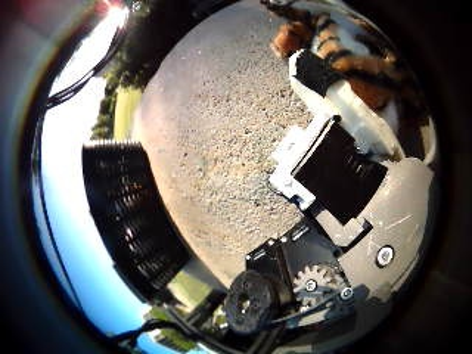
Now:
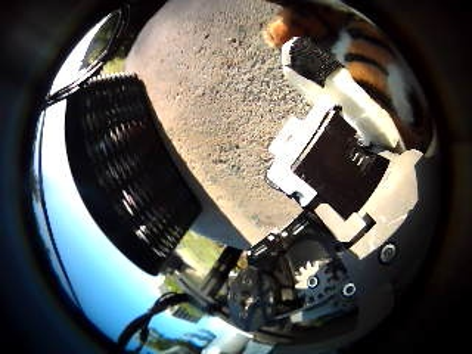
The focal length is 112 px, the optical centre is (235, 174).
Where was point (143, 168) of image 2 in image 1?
[149, 226]
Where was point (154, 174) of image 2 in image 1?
[156, 231]
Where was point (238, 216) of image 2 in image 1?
[216, 268]
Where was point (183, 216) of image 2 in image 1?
[176, 262]
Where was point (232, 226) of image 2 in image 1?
[214, 273]
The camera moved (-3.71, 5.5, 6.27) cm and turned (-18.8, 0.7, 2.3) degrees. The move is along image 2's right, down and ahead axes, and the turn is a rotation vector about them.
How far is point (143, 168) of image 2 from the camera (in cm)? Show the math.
Same point in image 1: (149, 226)
Lens distortion: too large to triangulate
Depth by eye ≈ 12.5 cm
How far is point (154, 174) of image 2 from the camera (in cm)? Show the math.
Same point in image 1: (156, 231)
Lens distortion: too large to triangulate
Depth by eye ≈ 13.7 cm
